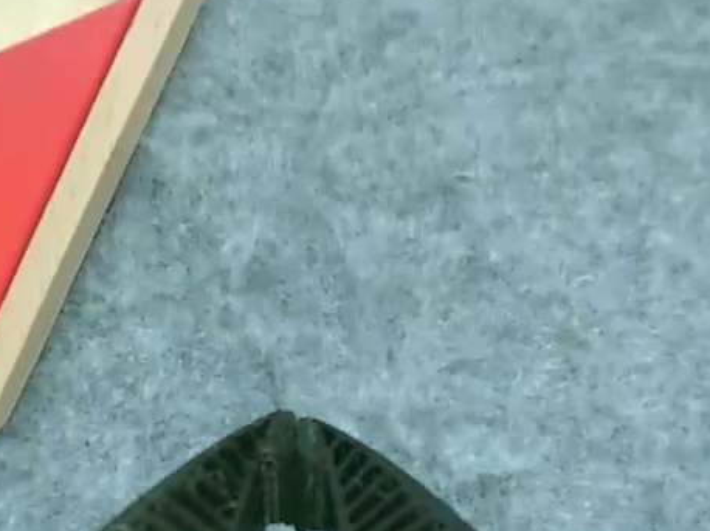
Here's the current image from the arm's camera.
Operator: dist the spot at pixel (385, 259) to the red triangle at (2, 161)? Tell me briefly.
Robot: Estimated: 92mm.
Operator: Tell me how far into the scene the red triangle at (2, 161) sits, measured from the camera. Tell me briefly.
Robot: The depth is 163mm.
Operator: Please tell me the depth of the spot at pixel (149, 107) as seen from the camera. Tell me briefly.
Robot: I'd say 166mm.
